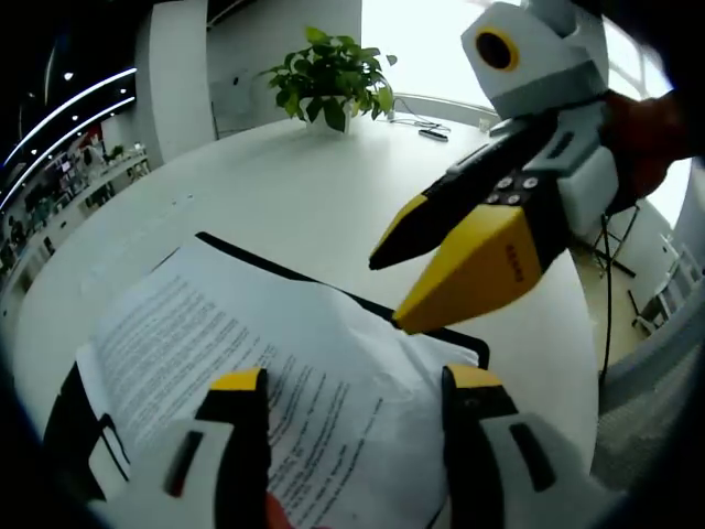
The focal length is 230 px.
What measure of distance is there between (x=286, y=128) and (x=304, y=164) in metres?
0.578

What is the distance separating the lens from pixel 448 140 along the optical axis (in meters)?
0.663

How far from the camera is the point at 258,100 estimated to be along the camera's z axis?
6.965 ft

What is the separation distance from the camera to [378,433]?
0.090 m

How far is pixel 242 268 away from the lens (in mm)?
184

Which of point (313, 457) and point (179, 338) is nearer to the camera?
point (313, 457)

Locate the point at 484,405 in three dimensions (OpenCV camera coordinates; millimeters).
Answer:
(48, 52, 65)

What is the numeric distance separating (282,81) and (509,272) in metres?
0.749

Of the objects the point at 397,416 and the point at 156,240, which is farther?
the point at 156,240

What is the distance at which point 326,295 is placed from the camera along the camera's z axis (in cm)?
15.8

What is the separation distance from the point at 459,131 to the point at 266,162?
941 millimetres

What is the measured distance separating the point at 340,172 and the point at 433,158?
0.236 meters

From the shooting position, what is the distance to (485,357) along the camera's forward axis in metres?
0.130

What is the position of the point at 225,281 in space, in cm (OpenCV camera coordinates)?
(-10.8, 1.4, 17.1)

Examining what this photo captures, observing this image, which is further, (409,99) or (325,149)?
(409,99)

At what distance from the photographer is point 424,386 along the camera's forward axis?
10.6 centimetres

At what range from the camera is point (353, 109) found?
609 mm
